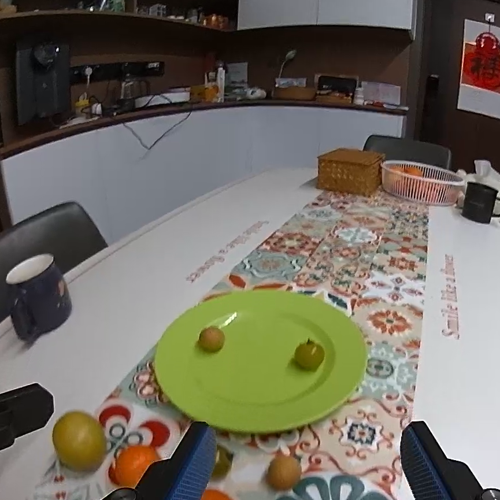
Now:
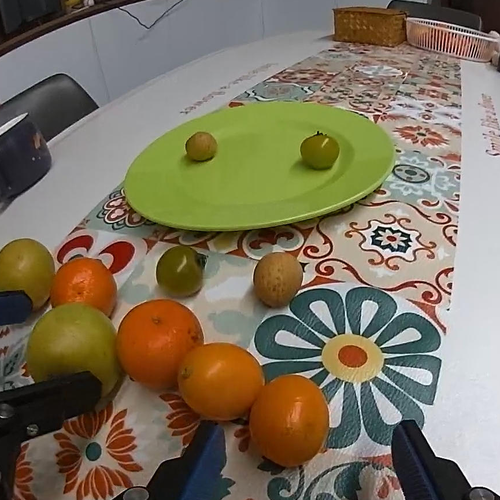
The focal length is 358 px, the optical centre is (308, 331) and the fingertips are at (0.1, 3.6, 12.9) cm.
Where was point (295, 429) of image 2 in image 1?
out of view
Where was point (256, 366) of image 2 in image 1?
out of view
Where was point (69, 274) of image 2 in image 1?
[128, 461]
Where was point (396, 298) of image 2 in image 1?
[364, 481]
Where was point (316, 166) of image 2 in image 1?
[306, 366]
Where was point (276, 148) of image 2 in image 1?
[273, 343]
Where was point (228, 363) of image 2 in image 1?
out of view
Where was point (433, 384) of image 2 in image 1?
out of view
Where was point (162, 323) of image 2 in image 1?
out of view
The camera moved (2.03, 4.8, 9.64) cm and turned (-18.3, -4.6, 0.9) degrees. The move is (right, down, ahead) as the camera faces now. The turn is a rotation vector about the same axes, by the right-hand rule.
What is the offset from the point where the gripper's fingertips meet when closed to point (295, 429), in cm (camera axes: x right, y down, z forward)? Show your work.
In image 1: out of view, so can't triangulate
Depth by eye ≈ 12.4 cm
Right of the camera = (x - centre x) * depth / focal length = (295 - 308) * 12.4 / 358 = -0.5 cm
Down from the camera = (y - centre y) * depth / focal length = (429 - 331) * 12.4 / 358 = 3.4 cm
Offset = (right, down, depth) - fingertips = (-0.5, 3.4, 12.4) - (0.1, 3.6, 12.9) = (-0.6, -0.2, -0.5) cm
Would the fingertips close on that exact spot? yes
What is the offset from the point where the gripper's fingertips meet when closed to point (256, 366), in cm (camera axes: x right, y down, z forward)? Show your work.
In image 1: out of view, so can't triangulate
Depth by eye ≈ 14.2 cm
Right of the camera = (x - centre x) * depth / focal length = (256 - 308) * 14.2 / 358 = -2.1 cm
Down from the camera = (y - centre y) * depth / focal length = (366 - 331) * 14.2 / 358 = 1.4 cm
Offset = (right, down, depth) - fingertips = (-2.1, 1.4, 14.2) - (0.1, 3.6, 12.9) = (-2.2, -2.2, 1.3) cm
Would the fingertips close on that exact spot? no
